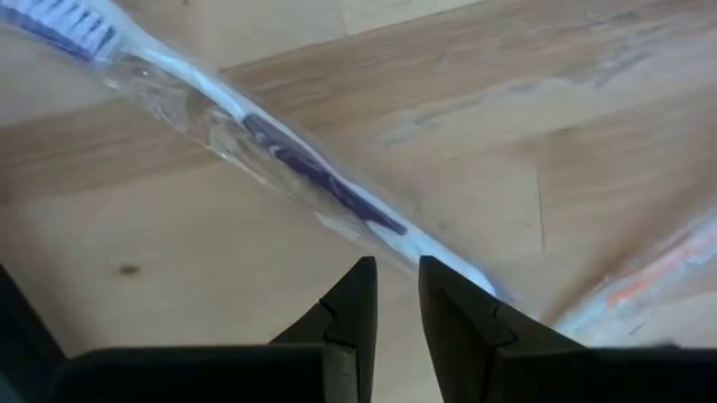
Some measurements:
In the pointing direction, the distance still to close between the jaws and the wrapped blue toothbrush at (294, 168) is 2.2 cm.
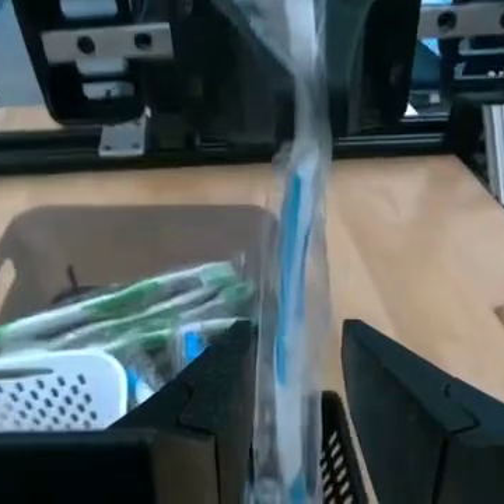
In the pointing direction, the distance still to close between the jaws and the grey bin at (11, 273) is 20.0 cm.
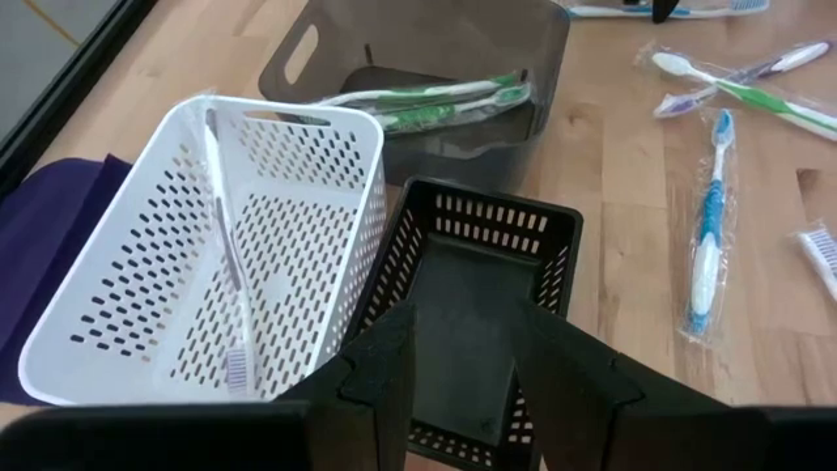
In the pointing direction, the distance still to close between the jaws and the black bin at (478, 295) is 16.3 cm.
